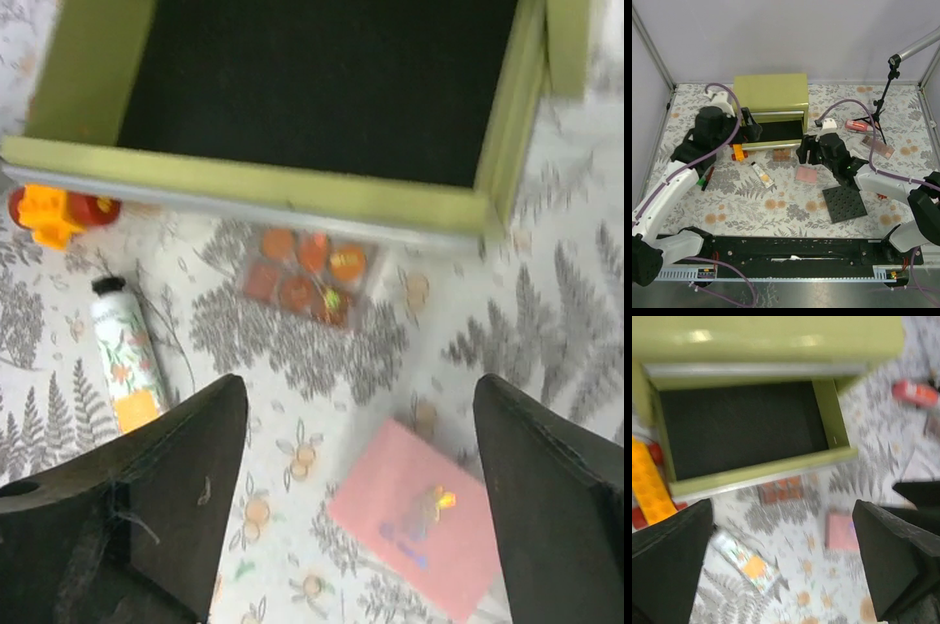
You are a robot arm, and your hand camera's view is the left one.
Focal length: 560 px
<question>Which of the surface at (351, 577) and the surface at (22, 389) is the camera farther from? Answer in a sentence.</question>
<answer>The more distant is the surface at (22, 389).</answer>
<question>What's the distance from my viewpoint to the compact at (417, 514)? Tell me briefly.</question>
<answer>Maybe 23.0 cm.</answer>
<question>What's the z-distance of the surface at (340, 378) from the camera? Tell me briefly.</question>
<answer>Approximately 26.8 cm.</answer>
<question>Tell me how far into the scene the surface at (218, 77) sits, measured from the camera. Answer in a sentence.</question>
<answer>It's 31.3 cm away.</answer>
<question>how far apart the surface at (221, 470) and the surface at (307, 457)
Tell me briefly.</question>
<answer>roughly 14.9 cm</answer>
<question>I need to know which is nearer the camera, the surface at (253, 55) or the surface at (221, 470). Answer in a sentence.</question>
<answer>The surface at (221, 470) is nearer the lens.</answer>
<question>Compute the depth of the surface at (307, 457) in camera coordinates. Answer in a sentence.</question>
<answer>The depth is 26.7 cm.</answer>
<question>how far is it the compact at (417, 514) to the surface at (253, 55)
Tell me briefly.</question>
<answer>Looks like 24.6 cm.</answer>
